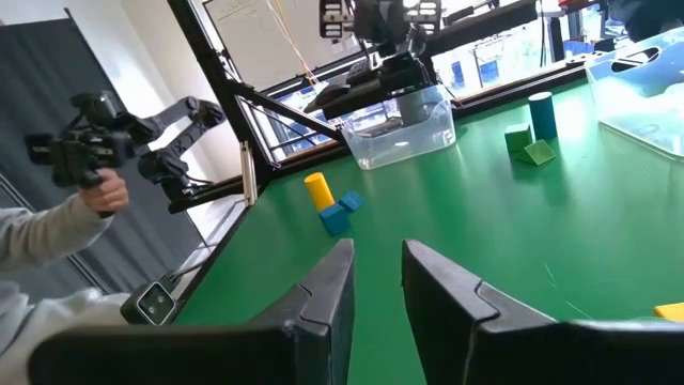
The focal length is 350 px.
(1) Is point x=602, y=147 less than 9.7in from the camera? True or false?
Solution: false
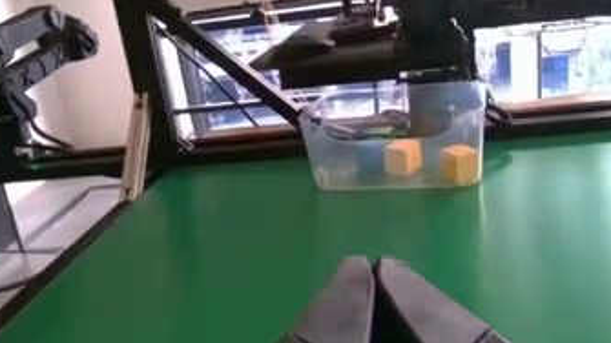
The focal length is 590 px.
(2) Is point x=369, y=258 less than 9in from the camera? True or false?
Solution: false
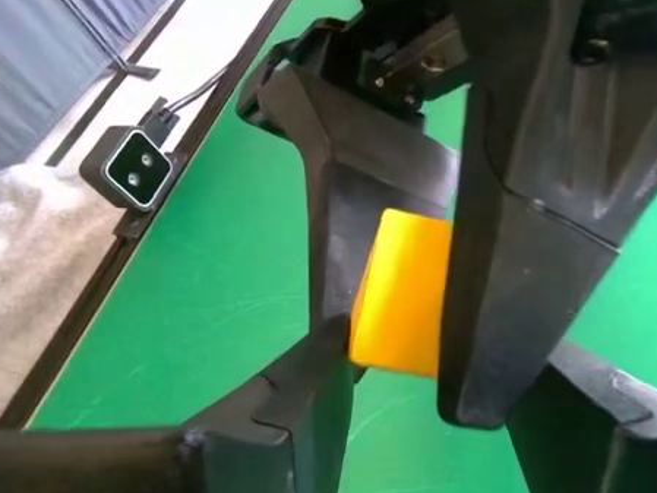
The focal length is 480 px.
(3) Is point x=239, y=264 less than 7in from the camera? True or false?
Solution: false
